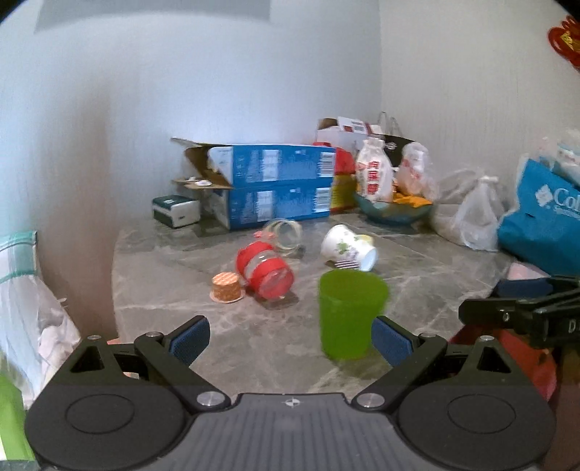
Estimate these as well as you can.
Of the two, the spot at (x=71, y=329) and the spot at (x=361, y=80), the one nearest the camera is the spot at (x=71, y=329).
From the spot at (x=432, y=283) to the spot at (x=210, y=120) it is 0.763 metres.
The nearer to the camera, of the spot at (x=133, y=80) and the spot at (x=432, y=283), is the spot at (x=432, y=283).
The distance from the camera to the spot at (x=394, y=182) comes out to 0.792 metres.
